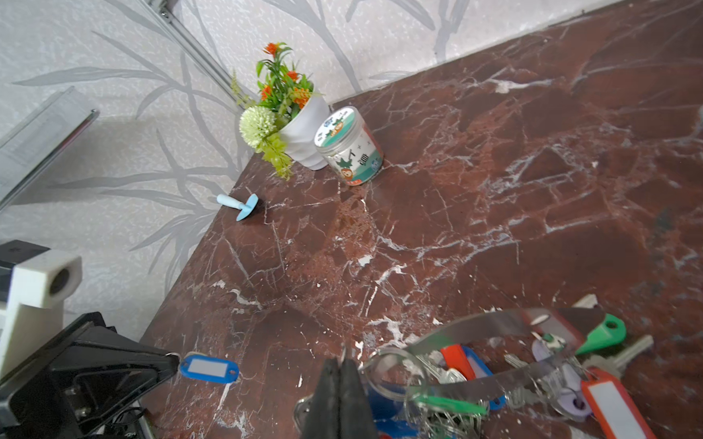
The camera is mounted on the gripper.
Input: What's the depth to the spot at pixel column 332, row 252, in cm?
Output: Somewhere near 40.4 cm.
Input: Say whether the spot at pixel column 480, row 236 sits closer to the lens than the spot at pixel column 288, row 36 does. Reply YES or NO.
Output: YES
Input: Let me know the depth of the spot at pixel column 565, row 91. (Unit: cm)
Output: 32.8 cm.
Input: Please tell me the depth of the spot at pixel column 197, row 423 as seen from the camera. (Unit: cm)
Output: Depth: 37.7 cm.
Input: Please estimate how far the spot at pixel column 376, row 260 lies from the spot at pixel column 197, row 423. (Unit: cm)
Output: That's roughly 34.0 cm.
Input: Estimate the distance that separates the spot at pixel column 641, row 120 and the spot at pixel column 288, row 36. (Unit: cm)
Output: Straight line: 62.2 cm.
